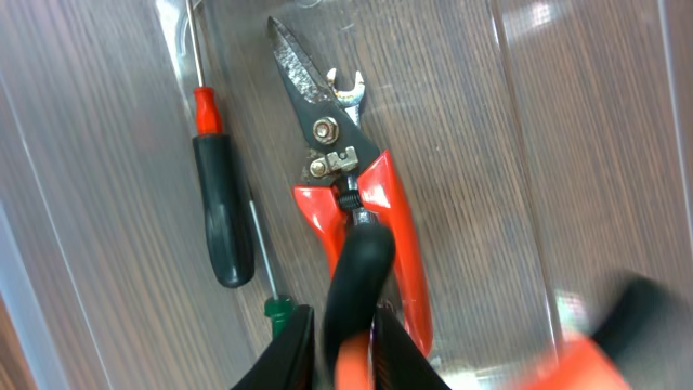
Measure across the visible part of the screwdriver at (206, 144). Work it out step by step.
True span ≈ 1.8 cm
Endpoints: (192, 147), (230, 140)
Apparent span = √((230 - 192)² + (147 - 140)²) = 39 px
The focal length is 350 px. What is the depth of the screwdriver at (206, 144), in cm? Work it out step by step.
Depth = focal length · true span / apparent span = 350 · 1.8 / 39 = 16.2 cm
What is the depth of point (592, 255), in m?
0.175
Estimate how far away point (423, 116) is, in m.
0.174
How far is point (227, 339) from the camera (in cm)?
20.2
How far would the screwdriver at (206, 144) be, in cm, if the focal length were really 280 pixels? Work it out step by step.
Depth = focal length · true span / apparent span = 280 · 1.8 / 39 = 12.9 cm
